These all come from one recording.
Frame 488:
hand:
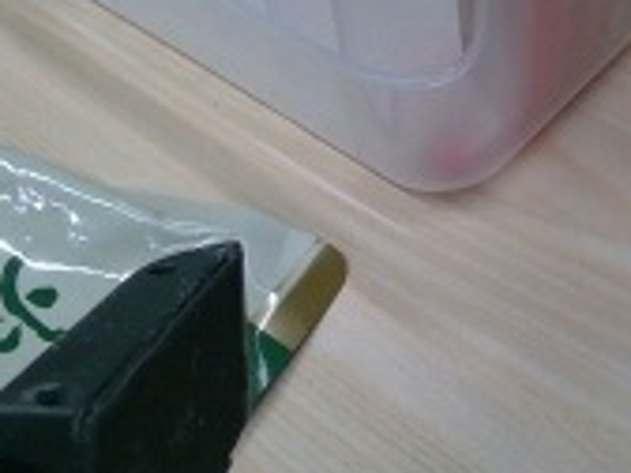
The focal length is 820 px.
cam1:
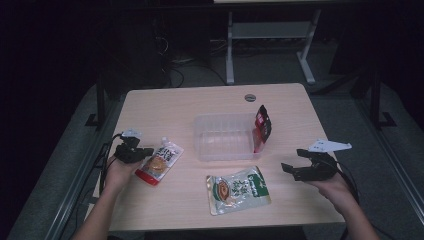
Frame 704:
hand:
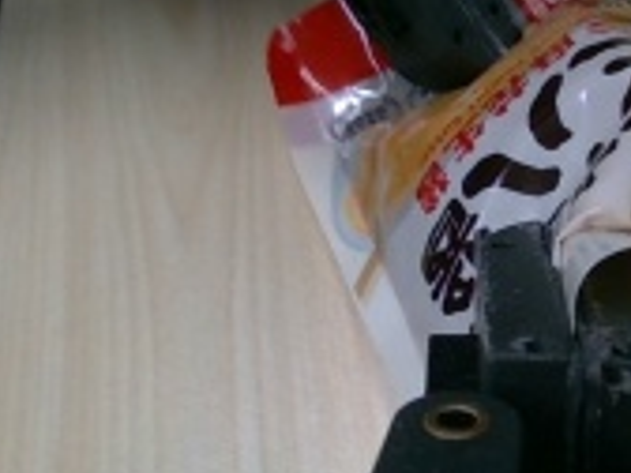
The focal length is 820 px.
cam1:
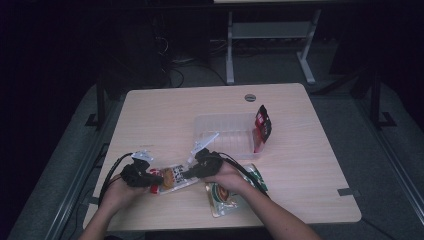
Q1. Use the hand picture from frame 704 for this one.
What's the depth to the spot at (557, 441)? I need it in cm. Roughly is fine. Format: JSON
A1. {"value_cm": 7}

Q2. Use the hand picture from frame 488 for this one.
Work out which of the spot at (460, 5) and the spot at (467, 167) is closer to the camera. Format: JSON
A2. {"value": "spot at (460, 5)"}

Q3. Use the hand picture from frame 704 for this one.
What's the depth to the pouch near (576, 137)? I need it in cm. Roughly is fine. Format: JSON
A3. {"value_cm": 10}

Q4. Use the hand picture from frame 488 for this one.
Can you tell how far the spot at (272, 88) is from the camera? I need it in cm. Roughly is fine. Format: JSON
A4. {"value_cm": 24}

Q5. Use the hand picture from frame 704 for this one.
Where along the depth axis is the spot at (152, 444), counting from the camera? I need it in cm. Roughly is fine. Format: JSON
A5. {"value_cm": 17}

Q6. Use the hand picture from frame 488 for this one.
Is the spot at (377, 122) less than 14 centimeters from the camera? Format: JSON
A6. {"value": false}

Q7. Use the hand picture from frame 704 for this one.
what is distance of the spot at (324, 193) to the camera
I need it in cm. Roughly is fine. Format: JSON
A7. {"value_cm": 18}

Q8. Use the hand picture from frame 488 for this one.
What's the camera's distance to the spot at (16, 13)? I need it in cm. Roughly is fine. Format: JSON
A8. {"value_cm": 31}

